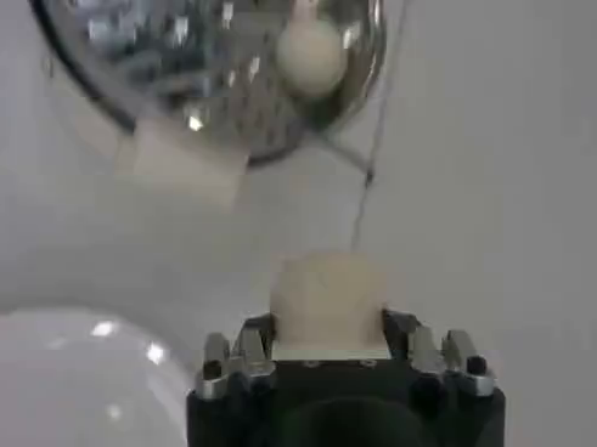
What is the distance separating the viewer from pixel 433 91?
2.214 feet

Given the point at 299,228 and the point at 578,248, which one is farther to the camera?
the point at 578,248

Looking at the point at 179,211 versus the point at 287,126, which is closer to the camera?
the point at 287,126

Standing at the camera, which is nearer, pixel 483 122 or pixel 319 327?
pixel 319 327

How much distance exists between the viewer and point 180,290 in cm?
47.6

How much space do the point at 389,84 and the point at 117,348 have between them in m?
0.56

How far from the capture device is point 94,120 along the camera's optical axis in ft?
1.41

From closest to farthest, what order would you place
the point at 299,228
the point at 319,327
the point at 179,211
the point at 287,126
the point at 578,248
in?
the point at 319,327, the point at 287,126, the point at 179,211, the point at 299,228, the point at 578,248

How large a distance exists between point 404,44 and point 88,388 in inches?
26.48

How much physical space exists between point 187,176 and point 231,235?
165 mm

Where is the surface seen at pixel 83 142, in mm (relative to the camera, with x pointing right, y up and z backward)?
(-236, 88, -441)

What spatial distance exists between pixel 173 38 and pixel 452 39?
1.803 feet

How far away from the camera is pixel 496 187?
0.70 metres

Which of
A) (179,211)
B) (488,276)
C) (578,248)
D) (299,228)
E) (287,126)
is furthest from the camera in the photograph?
(578,248)

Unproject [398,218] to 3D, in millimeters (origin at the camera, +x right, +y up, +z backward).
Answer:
(157, 8, -620)

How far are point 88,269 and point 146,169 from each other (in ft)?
0.53

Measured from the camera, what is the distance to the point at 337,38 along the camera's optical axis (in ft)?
1.27

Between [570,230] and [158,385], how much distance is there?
2.610ft

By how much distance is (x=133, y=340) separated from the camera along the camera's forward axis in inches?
17.26

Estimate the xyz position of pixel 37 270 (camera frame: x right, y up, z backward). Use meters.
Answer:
(-0.265, -0.048, -0.407)

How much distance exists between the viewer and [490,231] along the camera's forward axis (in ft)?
2.24

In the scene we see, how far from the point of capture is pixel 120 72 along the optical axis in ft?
1.06

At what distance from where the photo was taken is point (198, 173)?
1.186ft
